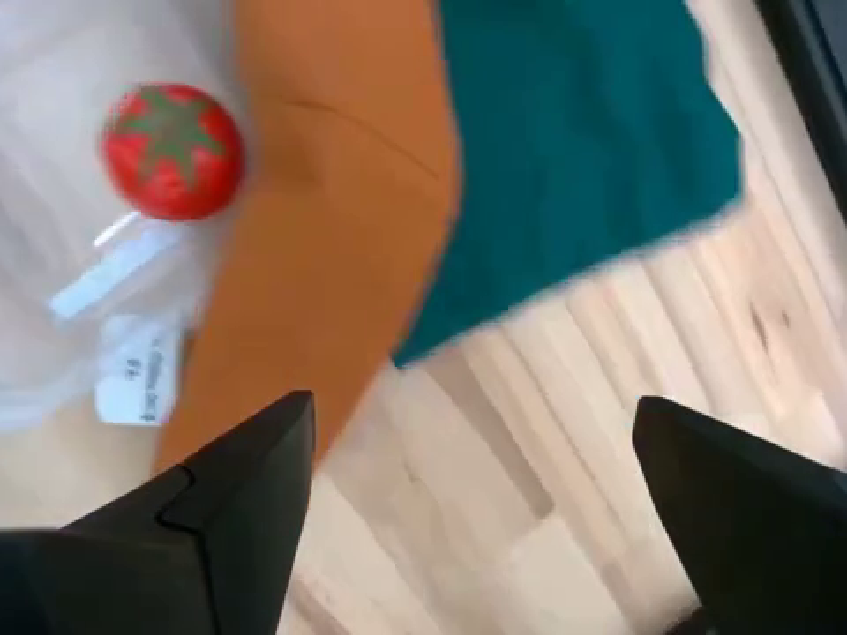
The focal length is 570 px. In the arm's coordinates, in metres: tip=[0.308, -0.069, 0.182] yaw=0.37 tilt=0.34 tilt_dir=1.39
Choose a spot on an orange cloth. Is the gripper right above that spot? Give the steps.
Orange cloth: at (346, 200)
Going straight down, the gripper lands at: (386, 344)
Offset right in the image: about -0.019 m
Offset up in the image: about 0.054 m
Image right, in the arm's axes = (cos(yaw), sin(yaw)) = (cos(0.37), sin(0.37)) = (0.932, 0.362)
Image up, in the arm's axes = (-sin(yaw), cos(yaw)) = (-0.362, 0.932)
Move = offset right * image right + offset up * image up = -0.019 * (0.932, 0.362) + 0.054 * (-0.362, 0.932) = (-0.037, 0.043) m
Target = tip + move = (0.308, -0.069) + (-0.037, 0.043) = (0.271, -0.026) m
Distance to move = sqrt((-0.037)^2 + 0.043^2) = 0.057 m
Lined up (within 0.02 m)? 0.057 >= 0.02, so no
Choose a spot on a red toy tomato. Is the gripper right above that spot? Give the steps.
Red toy tomato: at (173, 157)
Going straight down, the gripper lands at: (386, 344)
Offset right in the image: about -0.082 m
Offset up in the image: about 0.073 m
Image right, in the arm's axes = (cos(yaw), sin(yaw)) = (cos(0.37), sin(0.37)) = (0.932, 0.362)
Image up, in the arm's axes = (-sin(yaw), cos(yaw)) = (-0.362, 0.932)
Move = offset right * image right + offset up * image up = -0.082 * (0.932, 0.362) + 0.073 * (-0.362, 0.932) = (-0.103, 0.038) m
Target = tip + move = (0.308, -0.069) + (-0.103, 0.038) = (0.205, -0.031) m
Distance to move = sqrt((-0.103)^2 + 0.038^2) = 0.110 m
Lined up (within 0.02 m)? 0.110 >= 0.02, so no
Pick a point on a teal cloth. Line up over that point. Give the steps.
Teal cloth: at (597, 133)
Going straight down, the gripper lands at: (386, 344)
Offset right in the image: about 0.119 m
Offset up in the image: about 0.106 m
Image right, in the arm's axes = (cos(yaw), sin(yaw)) = (cos(0.37), sin(0.37)) = (0.932, 0.362)
Image up, in the arm's axes = (-sin(yaw), cos(yaw)) = (-0.362, 0.932)
Move = offset right * image right + offset up * image up = 0.119 * (0.932, 0.362) + 0.106 * (-0.362, 0.932) = (0.073, 0.142) m
Target = tip + move = (0.308, -0.069) + (0.073, 0.142) = (0.381, 0.073) m
Distance to move = sqrt(0.073^2 + 0.142^2) = 0.160 m
Lined up to begin with (within 0.02 m)? 0.160 >= 0.02, so no
